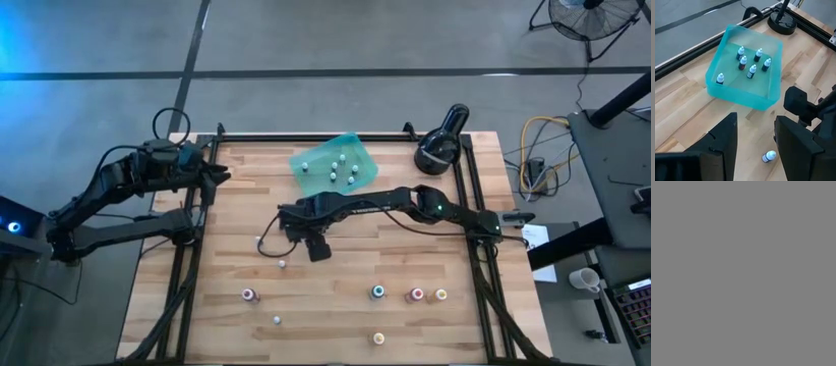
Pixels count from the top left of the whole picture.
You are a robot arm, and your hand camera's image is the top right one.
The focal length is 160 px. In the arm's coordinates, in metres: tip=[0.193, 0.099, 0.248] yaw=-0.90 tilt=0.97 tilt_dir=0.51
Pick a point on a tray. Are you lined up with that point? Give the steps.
Tray: at (732, 90)
Going straight down, the gripper lands at: (719, 174)
Gap right in the image ≈ 0.010 m
Gap up in the image ≈ 0.164 m
Image right, in the arm's axes = (cos(yaw), sin(yaw)) = (cos(-0.90), sin(-0.90)) = (0.622, -0.783)
Image up, in the arm's axes = (-sin(yaw), cos(yaw)) = (0.783, 0.622)
Move = gap right × image right + gap up × image up = 0.010 × (0.622, -0.783) + 0.164 × (0.783, 0.622) = (0.135, 0.094) m
Goal = tip + move = (0.193, 0.099) + (0.135, 0.094) = (0.328, 0.193) m
Length of the move = √(0.135² + 0.094²) = 0.165 m
Lined up (within 0.02 m)? 0.165 ≥ 0.02, so no
